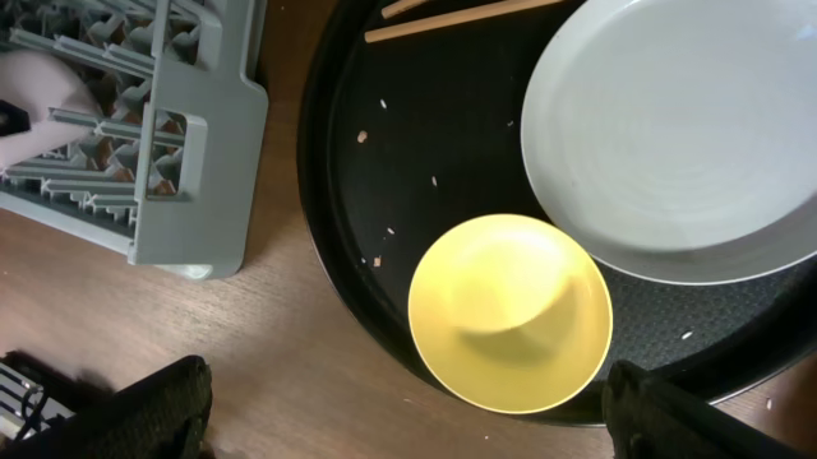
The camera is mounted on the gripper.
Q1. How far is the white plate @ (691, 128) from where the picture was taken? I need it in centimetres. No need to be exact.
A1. Around 25 cm.

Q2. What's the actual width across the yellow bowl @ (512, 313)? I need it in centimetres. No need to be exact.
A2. Something like 12 cm.

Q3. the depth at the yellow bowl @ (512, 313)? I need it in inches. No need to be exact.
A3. It's about 11 in away.

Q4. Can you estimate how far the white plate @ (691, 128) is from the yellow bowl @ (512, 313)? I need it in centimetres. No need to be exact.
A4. Close to 16 cm.

